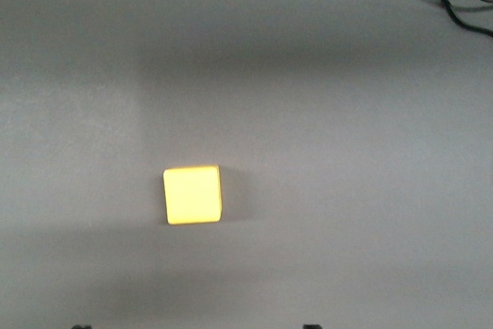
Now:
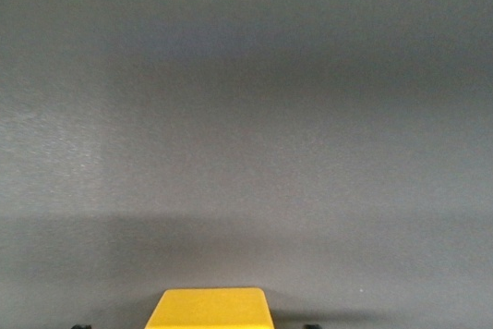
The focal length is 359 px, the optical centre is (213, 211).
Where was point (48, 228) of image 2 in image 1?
[113, 142]
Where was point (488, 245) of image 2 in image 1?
[318, 141]
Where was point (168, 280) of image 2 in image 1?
[170, 164]
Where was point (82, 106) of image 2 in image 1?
[126, 84]
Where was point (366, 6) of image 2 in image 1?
[255, 30]
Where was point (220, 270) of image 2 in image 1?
[193, 158]
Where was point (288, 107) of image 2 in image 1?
[221, 80]
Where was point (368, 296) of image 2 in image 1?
[263, 167]
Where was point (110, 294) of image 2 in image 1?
[143, 172]
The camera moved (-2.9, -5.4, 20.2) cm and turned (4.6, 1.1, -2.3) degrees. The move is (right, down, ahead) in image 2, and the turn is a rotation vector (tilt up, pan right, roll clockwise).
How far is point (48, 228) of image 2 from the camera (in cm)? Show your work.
Match in image 1: (113, 142)
Lens distortion: small
Without the rotation = (113, 142) rotated by (-4.6, -1.1, 2.3) degrees = (109, 167)
Disparity in x = 109 - 48 = 61 px
Pixels from centre = 109 - 213 = -104 px
Depth = (focal length * move right - pixels from centre * move ahead) / disparity = (359 * (-2.9) - (-104) * 20.2) / 61 = (-1041.1 - (-2100.8)) / 61 = 1059.7 / 61 = 17.4 cm
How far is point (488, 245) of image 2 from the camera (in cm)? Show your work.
Match in image 1: (318, 141)
Lens distortion: small
Without the rotation = (318, 141) rotated by (-4.6, -1.1, 2.3) degrees = (311, 175)
Disparity in x = 311 - 488 = -177 px
Pixels from centre = 311 - 213 = 98 px
Depth = (focal length * move right - pixels from centre * move ahead) / disparity = (359 * (-2.9) - 98 * 20.2) / (-177) = (-1041.1 - 1979.6) / (-177) = -3020.7 / (-177) = 17.1 cm
